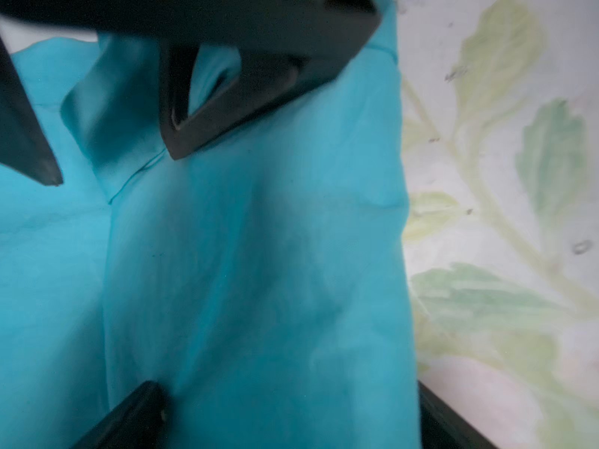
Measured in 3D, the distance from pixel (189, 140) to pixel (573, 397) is one hundred fifty-four millimetres.
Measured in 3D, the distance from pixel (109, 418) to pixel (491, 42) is one hundred eighty-five millimetres.
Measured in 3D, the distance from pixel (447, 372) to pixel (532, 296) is forty millimetres.
